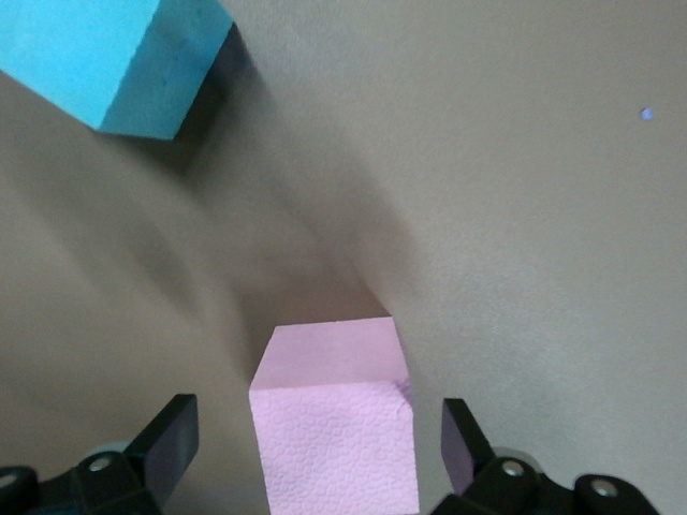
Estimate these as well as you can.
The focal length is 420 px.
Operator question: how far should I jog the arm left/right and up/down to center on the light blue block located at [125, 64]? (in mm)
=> Left by 58mm, up by 126mm
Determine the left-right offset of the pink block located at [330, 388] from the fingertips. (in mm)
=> Right by 4mm
